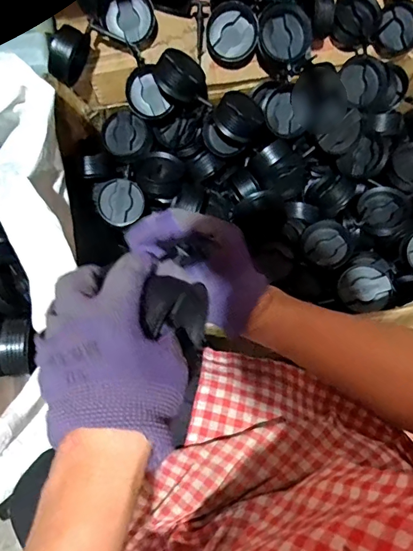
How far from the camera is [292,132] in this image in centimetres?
65.4

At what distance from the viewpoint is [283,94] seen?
0.638m

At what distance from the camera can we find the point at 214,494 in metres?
0.377

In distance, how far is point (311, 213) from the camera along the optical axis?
0.672 m

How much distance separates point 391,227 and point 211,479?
473 millimetres

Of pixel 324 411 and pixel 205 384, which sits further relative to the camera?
pixel 324 411

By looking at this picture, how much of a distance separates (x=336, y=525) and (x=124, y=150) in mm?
548

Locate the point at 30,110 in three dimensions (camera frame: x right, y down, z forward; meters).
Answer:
(-0.208, -0.194, 0.499)

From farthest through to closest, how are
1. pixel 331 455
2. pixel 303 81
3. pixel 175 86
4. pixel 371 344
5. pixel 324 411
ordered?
1. pixel 303 81
2. pixel 175 86
3. pixel 324 411
4. pixel 331 455
5. pixel 371 344

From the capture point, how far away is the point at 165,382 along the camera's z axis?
38.0 cm

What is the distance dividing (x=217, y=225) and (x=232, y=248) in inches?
0.85

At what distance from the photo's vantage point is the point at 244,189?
0.669m

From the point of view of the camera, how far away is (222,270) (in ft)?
1.047

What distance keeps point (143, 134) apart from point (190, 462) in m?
0.459

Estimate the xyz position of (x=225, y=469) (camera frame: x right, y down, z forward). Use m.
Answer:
(0.017, 0.174, 0.379)

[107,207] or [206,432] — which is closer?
[206,432]

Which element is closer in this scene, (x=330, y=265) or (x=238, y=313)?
(x=238, y=313)

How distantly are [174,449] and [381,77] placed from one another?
1.950ft

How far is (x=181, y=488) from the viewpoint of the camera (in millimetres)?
385

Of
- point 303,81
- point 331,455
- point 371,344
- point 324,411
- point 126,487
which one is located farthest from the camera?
point 303,81

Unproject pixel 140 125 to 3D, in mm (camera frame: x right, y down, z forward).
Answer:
(-98, -223, 629)

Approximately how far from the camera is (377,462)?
37.4 cm

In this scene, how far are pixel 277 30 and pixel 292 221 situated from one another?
0.277 m
